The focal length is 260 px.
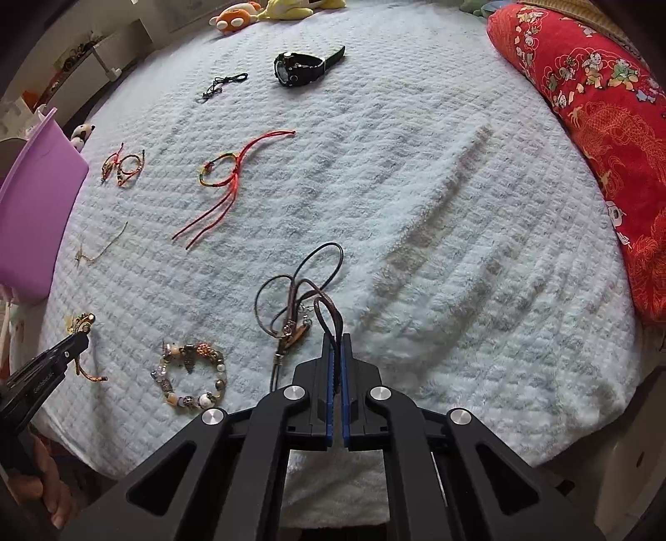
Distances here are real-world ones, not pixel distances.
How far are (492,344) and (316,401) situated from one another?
0.137 meters

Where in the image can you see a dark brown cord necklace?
(300, 291)

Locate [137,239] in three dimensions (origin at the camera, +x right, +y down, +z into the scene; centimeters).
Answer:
(-21.6, -4.9, 21.6)

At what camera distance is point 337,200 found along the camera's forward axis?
0.648ft

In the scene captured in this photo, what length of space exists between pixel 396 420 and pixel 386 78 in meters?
0.370

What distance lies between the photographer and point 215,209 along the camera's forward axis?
210mm

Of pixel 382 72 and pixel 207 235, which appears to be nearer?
pixel 207 235

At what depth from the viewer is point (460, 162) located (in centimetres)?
19.7

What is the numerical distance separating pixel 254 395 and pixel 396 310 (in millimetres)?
114

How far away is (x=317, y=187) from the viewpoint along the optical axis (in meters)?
0.204

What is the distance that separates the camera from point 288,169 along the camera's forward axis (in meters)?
0.215

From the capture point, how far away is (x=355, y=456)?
14.2cm

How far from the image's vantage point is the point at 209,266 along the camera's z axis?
19.5cm

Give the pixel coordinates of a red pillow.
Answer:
[600,137]

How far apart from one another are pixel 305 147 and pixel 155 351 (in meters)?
0.235

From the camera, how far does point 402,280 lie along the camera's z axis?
168 millimetres

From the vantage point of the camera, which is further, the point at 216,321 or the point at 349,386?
the point at 216,321

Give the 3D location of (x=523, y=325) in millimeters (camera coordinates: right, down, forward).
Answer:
(141, 31, 152)

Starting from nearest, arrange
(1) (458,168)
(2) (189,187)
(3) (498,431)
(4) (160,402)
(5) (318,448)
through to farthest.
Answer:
(5) (318,448) < (3) (498,431) < (4) (160,402) < (1) (458,168) < (2) (189,187)
